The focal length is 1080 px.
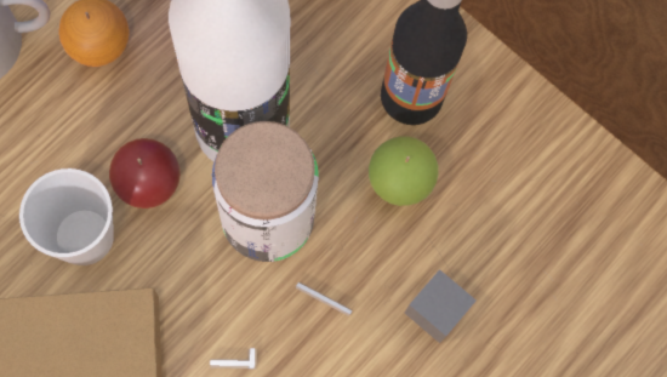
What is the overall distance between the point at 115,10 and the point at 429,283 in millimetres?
376

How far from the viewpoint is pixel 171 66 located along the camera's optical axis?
1.016 m

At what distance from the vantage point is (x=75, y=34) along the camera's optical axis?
96.2 centimetres

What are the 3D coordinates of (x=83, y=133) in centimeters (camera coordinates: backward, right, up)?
(-99.3, -23.2, 5.1)

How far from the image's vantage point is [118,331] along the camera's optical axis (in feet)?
2.948

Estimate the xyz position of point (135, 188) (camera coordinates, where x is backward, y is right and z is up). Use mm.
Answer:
(-927, -171, 0)

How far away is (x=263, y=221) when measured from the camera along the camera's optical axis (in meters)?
0.837

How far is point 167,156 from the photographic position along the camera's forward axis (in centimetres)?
93.9

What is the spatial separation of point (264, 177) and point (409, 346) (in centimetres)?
22.5

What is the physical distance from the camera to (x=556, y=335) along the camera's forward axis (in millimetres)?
958

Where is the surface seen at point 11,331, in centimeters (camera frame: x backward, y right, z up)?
(-89.5, -26.9, -12.0)

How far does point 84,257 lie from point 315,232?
0.208m

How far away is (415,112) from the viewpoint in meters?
0.976

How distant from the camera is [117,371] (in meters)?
0.889

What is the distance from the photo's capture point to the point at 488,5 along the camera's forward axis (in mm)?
1531

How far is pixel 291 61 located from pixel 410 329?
0.909 ft
